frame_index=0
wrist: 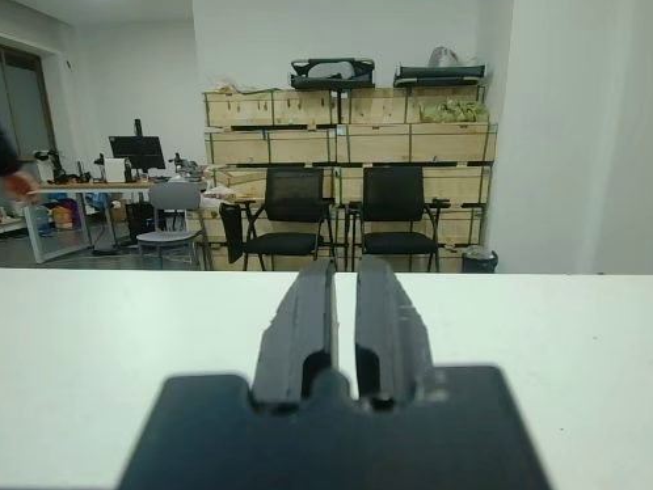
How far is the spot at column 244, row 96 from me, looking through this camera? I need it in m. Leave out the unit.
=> 3.3
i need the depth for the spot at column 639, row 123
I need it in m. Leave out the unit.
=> 2.3
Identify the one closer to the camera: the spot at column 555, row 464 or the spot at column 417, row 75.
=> spot at column 555, row 464
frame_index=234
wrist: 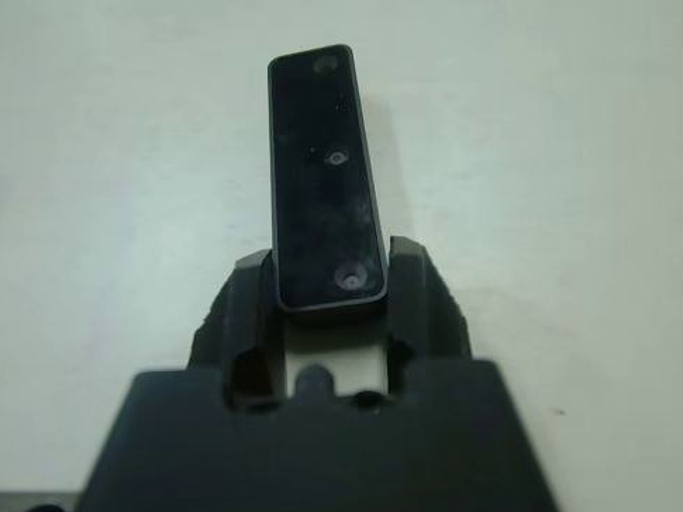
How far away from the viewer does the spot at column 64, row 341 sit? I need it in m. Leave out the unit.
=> 0.1
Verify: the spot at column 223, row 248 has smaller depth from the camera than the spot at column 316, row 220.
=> nope
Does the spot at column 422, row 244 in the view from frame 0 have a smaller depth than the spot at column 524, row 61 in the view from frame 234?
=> nope
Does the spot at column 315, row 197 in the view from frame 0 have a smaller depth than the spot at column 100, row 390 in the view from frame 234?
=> nope
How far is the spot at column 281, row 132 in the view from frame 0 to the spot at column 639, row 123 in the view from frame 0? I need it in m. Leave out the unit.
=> 2.4
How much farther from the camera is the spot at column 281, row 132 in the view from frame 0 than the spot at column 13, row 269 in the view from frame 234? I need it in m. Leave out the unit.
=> 3.1
